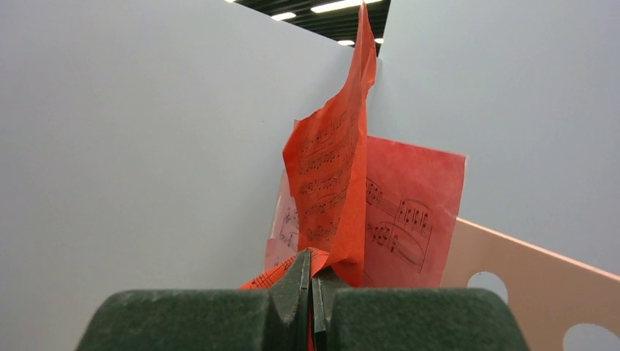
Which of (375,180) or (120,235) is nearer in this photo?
(375,180)

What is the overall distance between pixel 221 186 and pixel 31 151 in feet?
1.10

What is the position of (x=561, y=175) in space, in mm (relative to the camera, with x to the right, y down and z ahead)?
(355, -6, 452)

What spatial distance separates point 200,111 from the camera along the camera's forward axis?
2.161 feet

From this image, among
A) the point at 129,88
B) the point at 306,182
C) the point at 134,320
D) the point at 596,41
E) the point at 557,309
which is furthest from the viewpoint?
the point at 129,88

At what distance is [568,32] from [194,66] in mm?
639

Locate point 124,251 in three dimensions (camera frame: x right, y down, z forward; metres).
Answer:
(-0.392, 0.149, 0.646)

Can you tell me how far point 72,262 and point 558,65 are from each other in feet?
2.96

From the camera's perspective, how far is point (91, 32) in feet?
1.78

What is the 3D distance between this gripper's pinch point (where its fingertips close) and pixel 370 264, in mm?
30

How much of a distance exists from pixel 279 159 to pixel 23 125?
0.48 metres

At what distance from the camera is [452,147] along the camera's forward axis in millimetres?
590

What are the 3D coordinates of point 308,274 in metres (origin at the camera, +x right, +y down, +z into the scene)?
(-0.002, 0.031, 0.104)

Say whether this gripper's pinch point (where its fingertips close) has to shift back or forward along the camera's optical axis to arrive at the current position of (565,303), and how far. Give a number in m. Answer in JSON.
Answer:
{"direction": "back", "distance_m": 0.019}

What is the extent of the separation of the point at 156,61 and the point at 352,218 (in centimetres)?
62.4

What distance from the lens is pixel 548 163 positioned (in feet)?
1.53

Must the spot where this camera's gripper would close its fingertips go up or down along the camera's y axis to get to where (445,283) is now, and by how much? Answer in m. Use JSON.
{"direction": "down", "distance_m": 0.021}

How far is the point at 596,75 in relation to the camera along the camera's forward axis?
0.43m

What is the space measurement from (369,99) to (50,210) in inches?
27.41

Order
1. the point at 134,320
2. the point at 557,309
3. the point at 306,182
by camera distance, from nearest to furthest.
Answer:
the point at 134,320 < the point at 557,309 < the point at 306,182

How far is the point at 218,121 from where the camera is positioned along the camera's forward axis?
0.68m

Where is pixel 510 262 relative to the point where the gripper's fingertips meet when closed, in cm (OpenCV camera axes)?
(9.3, 0.3, 0.0)

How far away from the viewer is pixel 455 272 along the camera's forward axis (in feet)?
0.55

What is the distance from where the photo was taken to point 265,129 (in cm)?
74.1

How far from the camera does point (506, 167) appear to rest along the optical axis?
51.3 cm

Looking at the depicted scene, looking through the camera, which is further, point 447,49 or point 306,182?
point 447,49

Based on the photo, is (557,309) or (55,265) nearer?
(557,309)
